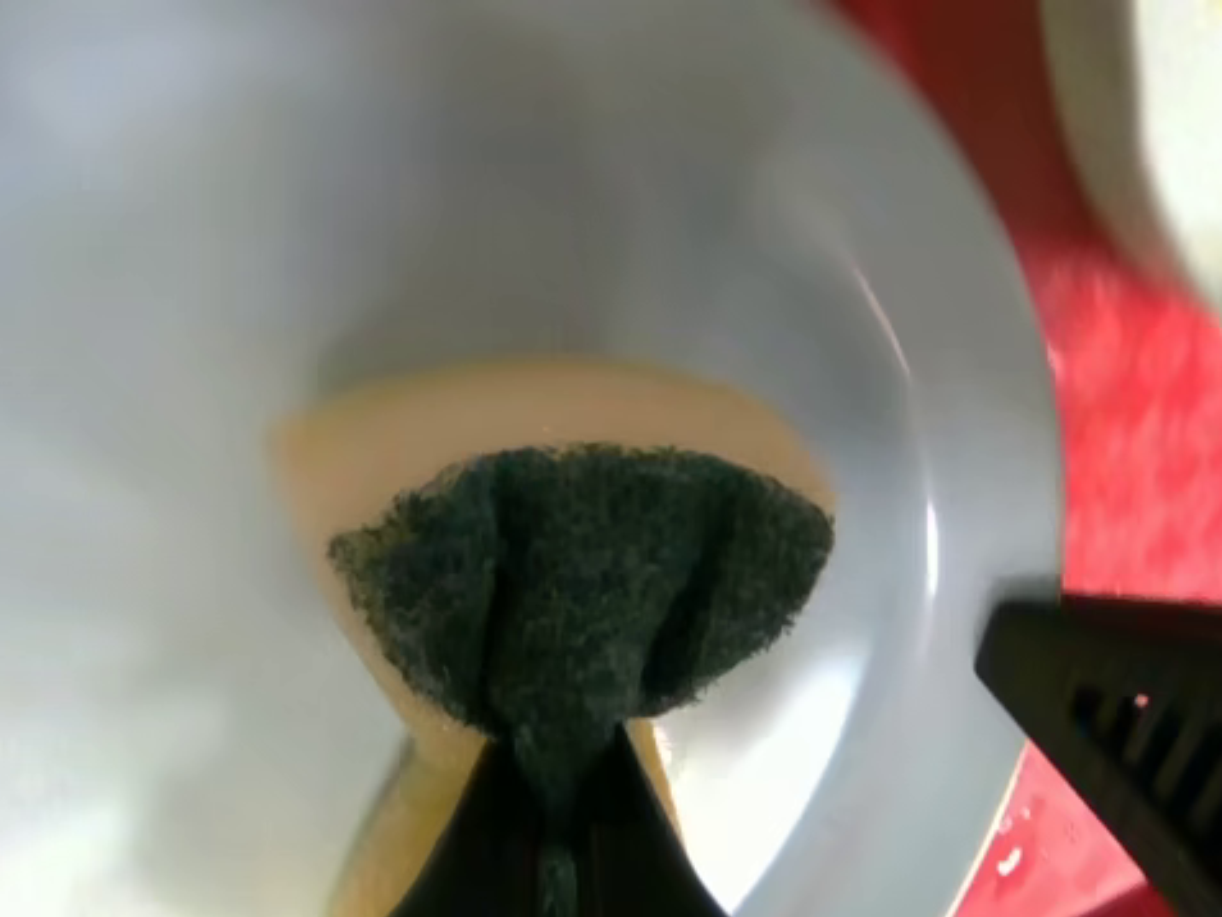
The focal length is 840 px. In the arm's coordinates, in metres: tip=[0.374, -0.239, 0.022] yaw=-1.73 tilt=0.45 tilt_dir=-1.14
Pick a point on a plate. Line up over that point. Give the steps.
Plate: at (134, 216)
Spot straight below the gripper: (493, 665)
Offset right in the picture ≈ -0.040 m
Offset up in the picture ≈ 0.059 m
Picture right, in the arm's axes = (cos(yaw), sin(yaw)) = (cos(-1.73), sin(-1.73)) = (-0.159, -0.987)
Picture up, in the arm's axes = (-sin(yaw), cos(yaw)) = (0.987, -0.159)
Move = offset right × picture right + offset up × picture up = -0.040 × (-0.159, -0.987) + 0.059 × (0.987, -0.159) = (0.065, 0.030) m
Goal = tip + move = (0.374, -0.239) + (0.065, 0.030) = (0.439, -0.209) m
Distance to move = √(0.065² + 0.030²) = 0.072 m
Already lined up (within 0.02 m)? 0.072 ≥ 0.02, so no
